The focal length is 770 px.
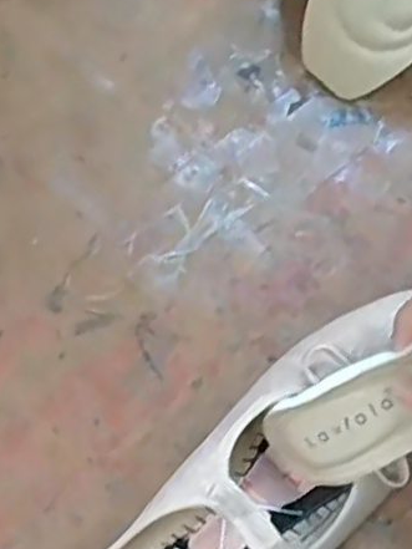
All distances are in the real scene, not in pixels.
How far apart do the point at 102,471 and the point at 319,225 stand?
180 millimetres

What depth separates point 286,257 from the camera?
431mm

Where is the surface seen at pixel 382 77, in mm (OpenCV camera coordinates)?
(100, -110, 444)

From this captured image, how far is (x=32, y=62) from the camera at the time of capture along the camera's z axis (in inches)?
18.60

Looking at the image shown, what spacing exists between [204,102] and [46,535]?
0.853 feet

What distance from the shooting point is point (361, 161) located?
1.469 ft

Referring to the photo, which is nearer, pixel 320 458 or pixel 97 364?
pixel 320 458

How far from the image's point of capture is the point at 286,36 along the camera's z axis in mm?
476

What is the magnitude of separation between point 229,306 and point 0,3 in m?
0.24

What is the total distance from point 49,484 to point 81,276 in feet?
0.38

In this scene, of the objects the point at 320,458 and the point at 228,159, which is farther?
the point at 228,159

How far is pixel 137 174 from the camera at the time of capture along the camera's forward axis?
45.3cm

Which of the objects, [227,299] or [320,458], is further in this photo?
[227,299]

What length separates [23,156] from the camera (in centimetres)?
45.6

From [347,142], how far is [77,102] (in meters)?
0.16

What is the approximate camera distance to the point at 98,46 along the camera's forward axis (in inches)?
18.68

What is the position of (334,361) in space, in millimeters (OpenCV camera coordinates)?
(60, 41, 355)

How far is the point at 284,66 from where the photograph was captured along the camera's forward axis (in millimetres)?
470

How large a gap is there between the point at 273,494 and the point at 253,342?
0.267 feet

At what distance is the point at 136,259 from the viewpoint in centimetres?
43.6

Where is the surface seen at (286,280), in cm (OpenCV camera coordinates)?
(4.5, 0.4, 42.6)
